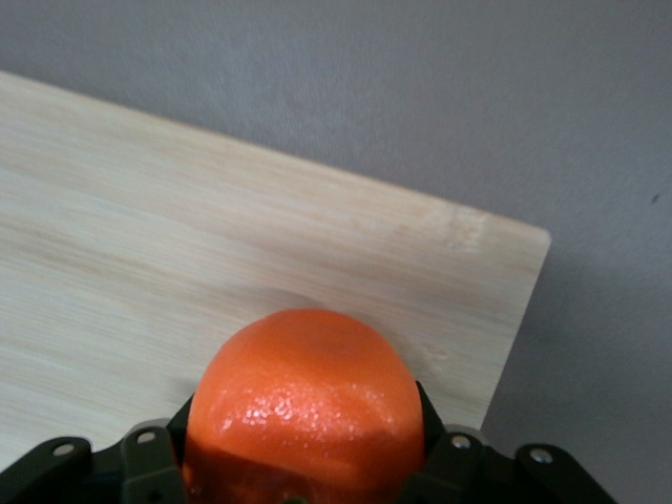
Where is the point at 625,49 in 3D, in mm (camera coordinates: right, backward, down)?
(107, -151, -77)

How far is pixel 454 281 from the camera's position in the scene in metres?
0.153

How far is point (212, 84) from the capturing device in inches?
6.35

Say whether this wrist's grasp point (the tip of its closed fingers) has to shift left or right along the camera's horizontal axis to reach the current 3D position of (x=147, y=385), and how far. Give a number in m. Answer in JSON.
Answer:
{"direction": "left", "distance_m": 0.070}

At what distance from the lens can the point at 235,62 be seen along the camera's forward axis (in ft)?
0.524

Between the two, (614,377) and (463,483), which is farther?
(614,377)

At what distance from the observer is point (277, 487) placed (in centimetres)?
10.8

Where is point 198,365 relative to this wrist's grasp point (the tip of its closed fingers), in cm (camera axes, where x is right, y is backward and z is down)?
(-4.7, -0.2, -1.7)

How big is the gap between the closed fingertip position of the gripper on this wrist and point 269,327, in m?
0.054

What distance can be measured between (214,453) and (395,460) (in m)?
0.050

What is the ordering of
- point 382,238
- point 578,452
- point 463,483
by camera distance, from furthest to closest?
1. point 578,452
2. point 382,238
3. point 463,483

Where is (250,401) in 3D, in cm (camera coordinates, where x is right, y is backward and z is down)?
(-2.4, -11.1, 4.0)

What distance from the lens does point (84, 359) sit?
170 mm

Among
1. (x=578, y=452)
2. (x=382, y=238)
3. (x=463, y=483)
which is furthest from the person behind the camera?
(x=578, y=452)

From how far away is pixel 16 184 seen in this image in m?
0.160

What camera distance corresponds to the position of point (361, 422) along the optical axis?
4.34 inches

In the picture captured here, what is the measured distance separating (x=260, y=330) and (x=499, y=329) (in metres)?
0.090

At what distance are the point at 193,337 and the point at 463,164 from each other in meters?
0.128

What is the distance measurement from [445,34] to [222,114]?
92mm

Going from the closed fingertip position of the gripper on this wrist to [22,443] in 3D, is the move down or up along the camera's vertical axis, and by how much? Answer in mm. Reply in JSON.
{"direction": "down", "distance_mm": 20}

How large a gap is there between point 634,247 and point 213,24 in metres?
0.189

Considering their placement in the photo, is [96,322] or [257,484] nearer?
[257,484]

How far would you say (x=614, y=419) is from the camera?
0.173 metres

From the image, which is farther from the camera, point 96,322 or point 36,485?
point 96,322

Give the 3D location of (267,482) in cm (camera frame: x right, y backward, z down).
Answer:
(-1.9, -10.8, 6.0)

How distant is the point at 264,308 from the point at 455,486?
0.316 feet

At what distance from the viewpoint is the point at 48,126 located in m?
0.156
